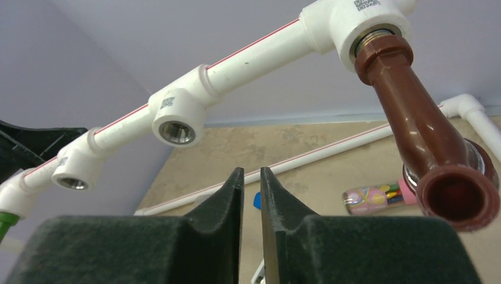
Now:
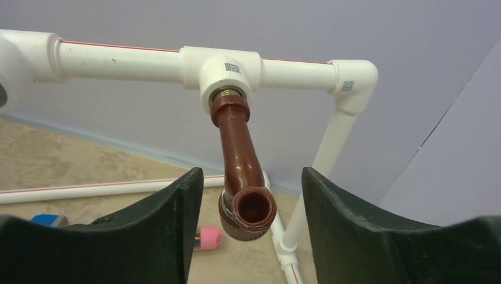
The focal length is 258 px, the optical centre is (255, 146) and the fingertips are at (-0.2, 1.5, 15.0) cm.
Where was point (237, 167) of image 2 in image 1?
[411, 132]
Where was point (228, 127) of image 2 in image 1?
[385, 83]
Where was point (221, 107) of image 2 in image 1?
[368, 61]
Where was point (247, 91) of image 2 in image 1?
[397, 21]
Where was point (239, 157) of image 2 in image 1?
[410, 118]
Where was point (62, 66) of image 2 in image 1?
[215, 89]
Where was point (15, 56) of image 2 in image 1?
[186, 98]
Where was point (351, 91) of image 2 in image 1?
out of view
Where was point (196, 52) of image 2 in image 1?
[317, 8]
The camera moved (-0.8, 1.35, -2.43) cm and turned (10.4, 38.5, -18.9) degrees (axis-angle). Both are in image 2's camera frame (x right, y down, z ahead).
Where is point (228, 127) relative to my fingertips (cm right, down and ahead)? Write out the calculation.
Same point in image 1: (385, 83)
Lens distortion: small
Corrected for the turn = (385, 83) rotated by (-10.4, -38.5, 18.9) degrees = (207, 148)
Parallax in x = 207 - 228 = -21 px
Pixels from centre = 207 - 255 = -48 px
Depth = (focal length · move right - pixels from centre · move ahead) / parallax = (258 · (-0.8) - (-48) · (-2.43)) / (-21) = (-206.4 - 116.64) / (-21) = -323.04 / (-21) = 15.4 cm
Right of the camera = (x - centre x) · depth / focal length = (228 - 255) · 15.4 / 258 = -1.6 cm
Down from the camera = (y - centre y) · depth / focal length = (127 - 146) · 15.4 / 258 = -1.1 cm
Offset = (right, down, depth) - fingertips = (-1.6, -1.1, 15.4) - (-0.2, 1.5, 15.0) = (-1.4, -2.6, 0.4) cm
Between the fingers? no
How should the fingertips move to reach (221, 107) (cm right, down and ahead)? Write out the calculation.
Same point in image 1: (368, 61)
Lens distortion: small
Corrected for the turn = (368, 61) rotated by (-10.4, -38.5, 18.9) degrees = (200, 125)
Parallax in x = 200 - 221 = -21 px
Pixels from centre = 200 - 255 = -55 px
Depth = (focal length · move right - pixels from centre · move ahead) / parallax = (258 · (-0.8) - (-55) · (-2.43)) / (-21) = (-206.4 - 133.65) / (-21) = -340.05 / (-21) = 16.2 cm
Right of the camera = (x - centre x) · depth / focal length = (221 - 255) · 16.2 / 258 = -2.1 cm
Down from the camera = (y - centre y) · depth / focal length = (107 - 146) · 16.2 / 258 = -2.4 cm
Offset = (right, down, depth) - fingertips = (-2.1, -2.4, 16.2) - (-0.2, 1.5, 15.0) = (-1.9, -3.9, 1.2) cm
Between the fingers? no
